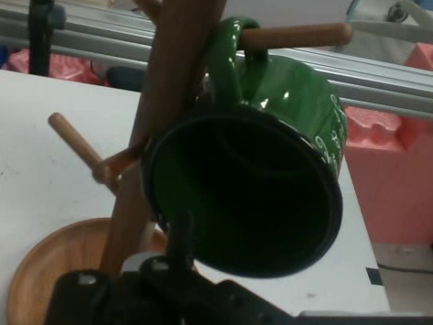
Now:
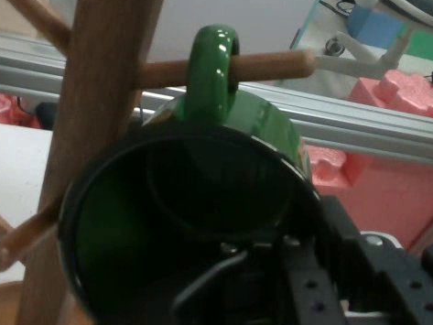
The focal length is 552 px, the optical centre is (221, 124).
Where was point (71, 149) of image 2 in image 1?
[149, 92]
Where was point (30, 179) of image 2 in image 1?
[106, 131]
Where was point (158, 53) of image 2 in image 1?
hidden
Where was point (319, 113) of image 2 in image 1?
[373, 78]
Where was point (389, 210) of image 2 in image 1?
out of view
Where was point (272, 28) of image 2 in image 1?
out of view
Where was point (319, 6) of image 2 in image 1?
out of view
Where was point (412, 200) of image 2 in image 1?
out of view
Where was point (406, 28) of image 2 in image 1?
out of view
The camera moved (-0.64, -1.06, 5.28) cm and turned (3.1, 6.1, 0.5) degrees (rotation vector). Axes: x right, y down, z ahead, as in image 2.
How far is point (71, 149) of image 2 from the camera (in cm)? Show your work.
In image 1: (149, 92)
Lens distortion: small
With the camera's turn undone = (149, 92) rotated by (-3.1, -6.1, -0.5) degrees = (88, 122)
Disparity in y = 122 - 149 = -27 px
Pixels from centre = 122 - 124 = -2 px
Depth = (focal length · move down - pixels from centre · move ahead) / disparity = (552 · (-1.06) - (-2) · 5.28) / (-27) = (-585.12 - (-10.56)) / (-27) = -574.56 / (-27) = 21.3 cm
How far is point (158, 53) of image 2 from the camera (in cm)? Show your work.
In image 1: hidden, so can't triangulate
Depth by eye ≈ 99.2 cm
